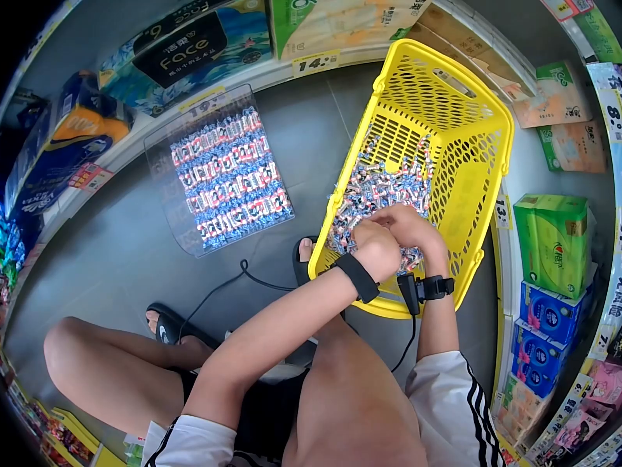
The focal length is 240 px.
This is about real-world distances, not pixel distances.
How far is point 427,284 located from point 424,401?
186mm

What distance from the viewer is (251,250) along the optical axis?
591mm

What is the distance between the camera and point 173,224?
1.755ft

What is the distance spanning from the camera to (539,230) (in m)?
0.403

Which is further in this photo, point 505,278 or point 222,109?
point 505,278

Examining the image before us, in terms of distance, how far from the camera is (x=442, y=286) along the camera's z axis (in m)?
0.307

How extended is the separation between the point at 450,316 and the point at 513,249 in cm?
41.2

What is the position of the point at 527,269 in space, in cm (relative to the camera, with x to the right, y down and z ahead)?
(64.0, 10.2, 48.6)

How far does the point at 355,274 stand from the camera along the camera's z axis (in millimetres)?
278

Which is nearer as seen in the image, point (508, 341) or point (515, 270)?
point (515, 270)

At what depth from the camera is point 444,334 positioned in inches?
12.17

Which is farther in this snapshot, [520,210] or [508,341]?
[508,341]

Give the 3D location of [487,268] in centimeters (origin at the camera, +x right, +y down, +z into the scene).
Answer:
(58.9, 11.5, 63.9)

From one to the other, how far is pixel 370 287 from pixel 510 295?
24.13 inches

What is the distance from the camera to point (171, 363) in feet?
1.201

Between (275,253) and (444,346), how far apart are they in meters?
0.426

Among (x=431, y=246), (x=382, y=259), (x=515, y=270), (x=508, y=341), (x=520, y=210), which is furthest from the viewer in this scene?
(x=508, y=341)

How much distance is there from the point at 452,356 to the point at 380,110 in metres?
0.567

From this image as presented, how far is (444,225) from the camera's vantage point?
18.88 inches

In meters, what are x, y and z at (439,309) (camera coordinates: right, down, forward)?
(0.196, 0.117, 0.317)

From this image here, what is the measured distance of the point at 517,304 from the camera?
1.750ft

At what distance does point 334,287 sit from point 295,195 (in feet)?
1.131

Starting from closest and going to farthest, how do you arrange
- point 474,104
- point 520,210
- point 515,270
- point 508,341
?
point 474,104
point 520,210
point 515,270
point 508,341
